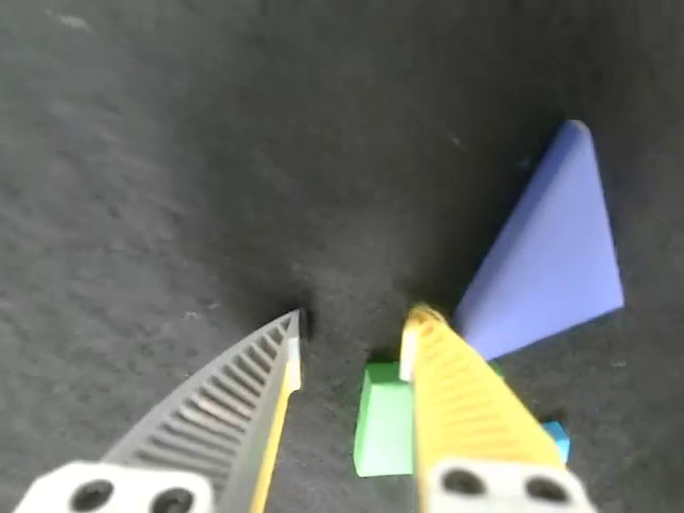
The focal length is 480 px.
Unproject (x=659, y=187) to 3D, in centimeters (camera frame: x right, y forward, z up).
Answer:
(7.1, 10.5, 1.4)

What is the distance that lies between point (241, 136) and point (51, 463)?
0.10 metres

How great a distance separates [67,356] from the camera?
10.8cm

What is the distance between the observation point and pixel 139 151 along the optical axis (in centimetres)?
8.6

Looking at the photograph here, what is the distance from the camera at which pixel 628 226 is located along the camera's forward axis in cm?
10.9

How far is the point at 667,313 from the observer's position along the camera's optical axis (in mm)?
125

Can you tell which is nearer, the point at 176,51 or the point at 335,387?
the point at 176,51

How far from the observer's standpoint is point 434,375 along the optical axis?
101 mm

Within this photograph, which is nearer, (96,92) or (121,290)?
(96,92)

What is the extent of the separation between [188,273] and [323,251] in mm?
29

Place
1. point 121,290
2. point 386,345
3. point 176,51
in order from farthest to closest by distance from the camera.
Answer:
point 386,345, point 121,290, point 176,51

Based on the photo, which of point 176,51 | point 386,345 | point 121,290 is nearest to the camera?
point 176,51

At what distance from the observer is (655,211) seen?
108 mm

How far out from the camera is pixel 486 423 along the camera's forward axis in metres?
0.09

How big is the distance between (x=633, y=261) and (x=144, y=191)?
109 mm

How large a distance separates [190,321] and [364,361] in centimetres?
4.5

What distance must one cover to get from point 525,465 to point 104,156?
0.09 meters

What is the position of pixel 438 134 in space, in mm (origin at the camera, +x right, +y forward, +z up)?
(21, 94, 23)

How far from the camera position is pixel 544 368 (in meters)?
0.13

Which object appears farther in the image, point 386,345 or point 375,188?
point 386,345

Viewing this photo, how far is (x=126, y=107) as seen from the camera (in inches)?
3.23

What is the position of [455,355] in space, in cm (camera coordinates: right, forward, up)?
(2.7, 10.5, -2.3)
